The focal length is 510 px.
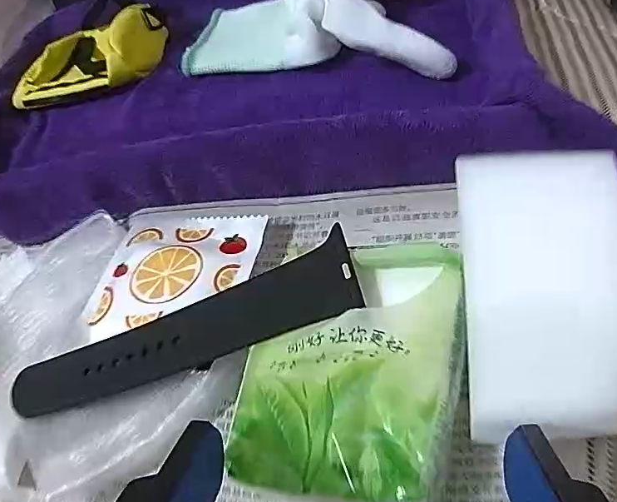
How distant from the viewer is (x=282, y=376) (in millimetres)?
130

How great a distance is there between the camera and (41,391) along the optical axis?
0.524 ft

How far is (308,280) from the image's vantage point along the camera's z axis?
0.15 metres

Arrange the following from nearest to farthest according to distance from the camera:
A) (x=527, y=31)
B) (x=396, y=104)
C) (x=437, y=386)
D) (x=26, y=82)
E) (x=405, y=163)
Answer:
(x=437, y=386)
(x=405, y=163)
(x=396, y=104)
(x=527, y=31)
(x=26, y=82)

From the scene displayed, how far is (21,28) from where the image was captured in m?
0.40

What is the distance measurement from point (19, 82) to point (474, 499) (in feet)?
1.22

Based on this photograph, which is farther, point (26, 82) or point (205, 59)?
point (26, 82)

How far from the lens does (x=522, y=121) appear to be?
0.15 meters

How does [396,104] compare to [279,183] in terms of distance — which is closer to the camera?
[279,183]

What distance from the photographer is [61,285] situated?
7.40 inches

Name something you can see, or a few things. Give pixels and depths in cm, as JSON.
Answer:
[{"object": "white sponge block", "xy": [554, 292], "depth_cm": 11.8}, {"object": "orange-print sachet", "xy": [171, 275], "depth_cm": 17.8}, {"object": "long black strap", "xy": [188, 330], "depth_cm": 15.5}, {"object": "green tissue pack", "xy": [354, 392], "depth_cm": 12.2}]

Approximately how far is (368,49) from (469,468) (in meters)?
0.18

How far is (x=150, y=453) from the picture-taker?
0.14m

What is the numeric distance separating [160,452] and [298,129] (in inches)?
4.48

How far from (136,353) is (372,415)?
0.271ft

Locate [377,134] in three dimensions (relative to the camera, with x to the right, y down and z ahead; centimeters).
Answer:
(2.2, -3.9, 16.5)

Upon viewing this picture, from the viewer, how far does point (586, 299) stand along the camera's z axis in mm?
114

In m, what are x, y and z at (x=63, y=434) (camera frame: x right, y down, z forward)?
(-0.085, 0.059, 0.152)
